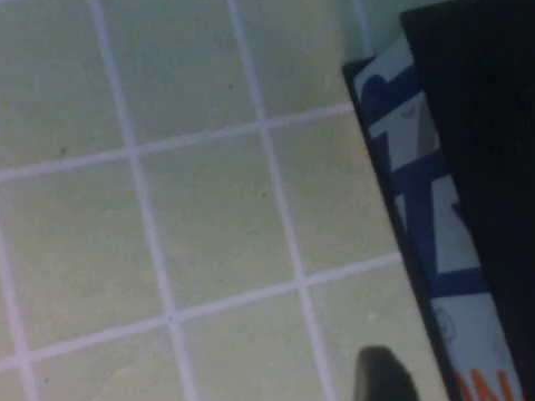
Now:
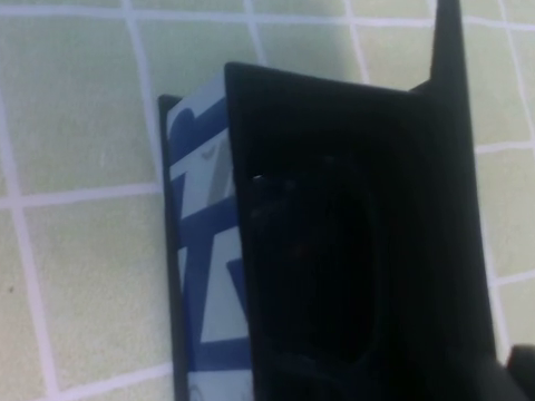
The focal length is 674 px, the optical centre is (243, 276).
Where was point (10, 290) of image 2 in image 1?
[263, 196]
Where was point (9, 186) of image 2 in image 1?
[256, 112]
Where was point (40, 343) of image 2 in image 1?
[288, 238]
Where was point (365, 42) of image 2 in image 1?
out of view
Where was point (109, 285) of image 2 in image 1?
[338, 189]
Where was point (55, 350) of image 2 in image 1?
[299, 243]
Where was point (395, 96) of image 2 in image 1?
out of view
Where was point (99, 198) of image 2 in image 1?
[326, 116]
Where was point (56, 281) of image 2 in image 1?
[296, 187]
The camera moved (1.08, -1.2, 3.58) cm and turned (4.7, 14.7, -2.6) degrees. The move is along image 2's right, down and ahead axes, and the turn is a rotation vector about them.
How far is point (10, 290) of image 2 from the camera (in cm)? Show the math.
In image 1: (263, 196)
Lens distortion: small
Corrected for the turn = (263, 196) rotated by (-4.7, -14.7, 2.6) degrees = (90, 248)
Shift in x = 90 - 10 = 80 px
Pixels from centre = 90 - 243 = -153 px
Depth = (focal length × move right - pixels from centre × move ahead) / shift = (674 × 1.08 - (-153) × 3.58) / 80 = (727.92 - (-547.74)) / 80 = 1275.66 / 80 = 15.9 cm
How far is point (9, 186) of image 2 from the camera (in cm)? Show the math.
In image 1: (256, 112)
Lens distortion: small
Corrected for the turn = (256, 112) rotated by (-4.7, -14.7, 2.6) degrees = (88, 163)
Shift in x = 88 - 9 = 79 px
Pixels from centre = 88 - 243 = -155 px
Depth = (focal length × move right - pixels from centre × move ahead) / shift = (674 × 1.08 - (-155) × 3.58) / 79 = (727.92 - (-554.9)) / 79 = 1282.82 / 79 = 16.2 cm
